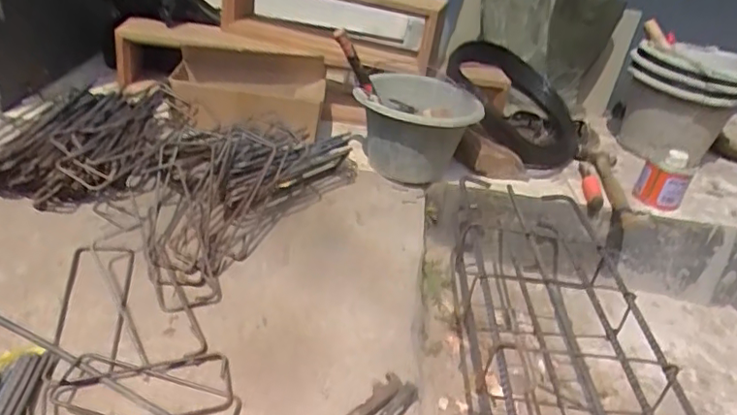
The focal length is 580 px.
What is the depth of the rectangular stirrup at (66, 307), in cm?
89.1
